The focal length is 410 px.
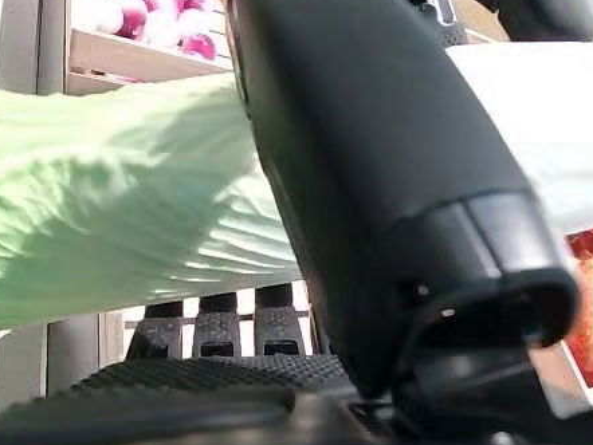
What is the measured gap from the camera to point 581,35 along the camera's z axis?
0.504 ft

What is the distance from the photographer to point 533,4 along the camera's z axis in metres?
0.154

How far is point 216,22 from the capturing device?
853 millimetres

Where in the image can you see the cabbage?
[36, 236]

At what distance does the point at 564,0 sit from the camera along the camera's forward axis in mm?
152
